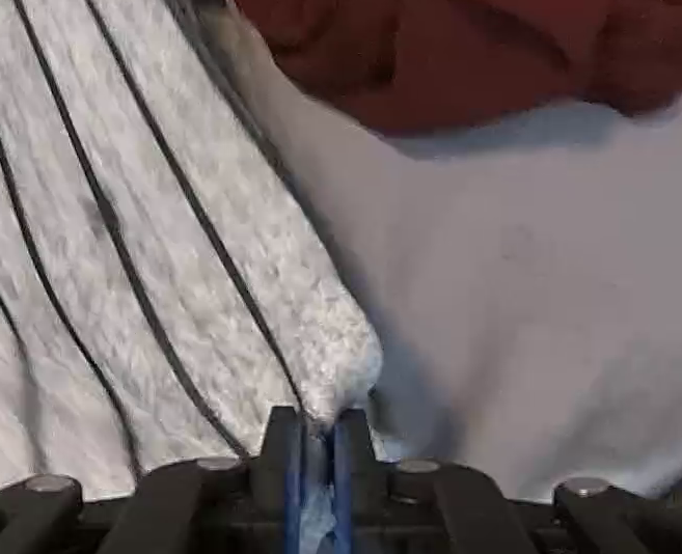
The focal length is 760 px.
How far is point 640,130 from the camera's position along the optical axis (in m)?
0.23

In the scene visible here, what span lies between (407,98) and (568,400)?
102 millimetres

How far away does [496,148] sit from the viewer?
23.3cm

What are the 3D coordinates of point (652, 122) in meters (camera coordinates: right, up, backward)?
(0.099, 0.048, -0.232)

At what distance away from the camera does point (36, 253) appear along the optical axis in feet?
0.82

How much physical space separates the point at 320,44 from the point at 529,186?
0.08m

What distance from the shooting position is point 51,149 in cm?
25.6

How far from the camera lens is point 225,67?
27.1 centimetres

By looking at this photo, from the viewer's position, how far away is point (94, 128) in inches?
10.04

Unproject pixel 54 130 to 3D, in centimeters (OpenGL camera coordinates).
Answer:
(-10.0, 5.1, -25.7)

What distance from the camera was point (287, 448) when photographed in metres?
0.10

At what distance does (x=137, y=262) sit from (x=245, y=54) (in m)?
0.09

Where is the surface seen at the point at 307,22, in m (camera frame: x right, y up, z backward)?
(-0.010, 0.077, -0.229)

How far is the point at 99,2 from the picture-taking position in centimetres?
26.3

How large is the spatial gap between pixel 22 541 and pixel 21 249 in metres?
0.20

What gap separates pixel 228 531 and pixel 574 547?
0.04 meters

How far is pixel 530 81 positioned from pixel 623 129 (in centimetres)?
4.1

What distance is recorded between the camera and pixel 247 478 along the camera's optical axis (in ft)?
0.32
